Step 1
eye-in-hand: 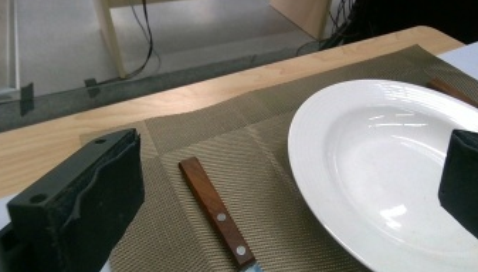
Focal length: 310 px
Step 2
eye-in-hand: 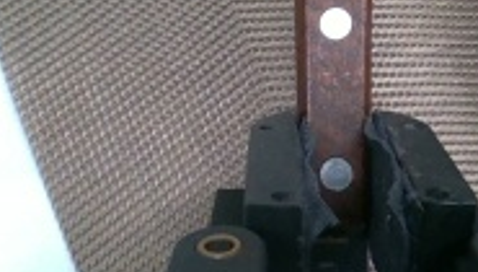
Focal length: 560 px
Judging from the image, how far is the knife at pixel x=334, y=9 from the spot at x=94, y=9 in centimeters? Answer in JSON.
{"answer_cm": 7.2}
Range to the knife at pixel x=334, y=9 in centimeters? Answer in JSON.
{"answer_cm": 9.4}
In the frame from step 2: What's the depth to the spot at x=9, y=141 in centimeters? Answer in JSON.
{"answer_cm": 13.9}
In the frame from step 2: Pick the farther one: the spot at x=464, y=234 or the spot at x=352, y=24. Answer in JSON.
{"answer": "spot at x=352, y=24"}
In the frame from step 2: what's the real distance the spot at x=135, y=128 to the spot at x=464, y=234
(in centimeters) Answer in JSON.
{"answer_cm": 8.7}
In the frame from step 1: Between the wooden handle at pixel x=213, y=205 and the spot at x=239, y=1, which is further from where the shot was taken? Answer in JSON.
{"answer": "spot at x=239, y=1"}
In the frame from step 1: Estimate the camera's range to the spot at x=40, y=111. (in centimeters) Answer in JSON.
{"answer_cm": 136.4}
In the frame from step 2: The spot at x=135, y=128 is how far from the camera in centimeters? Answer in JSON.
{"answer_cm": 13.9}
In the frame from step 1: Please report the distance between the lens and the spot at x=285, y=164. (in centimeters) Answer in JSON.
{"answer_cm": 26.8}
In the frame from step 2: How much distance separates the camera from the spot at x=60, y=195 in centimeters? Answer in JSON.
{"answer_cm": 13.7}
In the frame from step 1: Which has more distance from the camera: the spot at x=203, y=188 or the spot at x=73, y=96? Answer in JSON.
{"answer": "spot at x=73, y=96"}
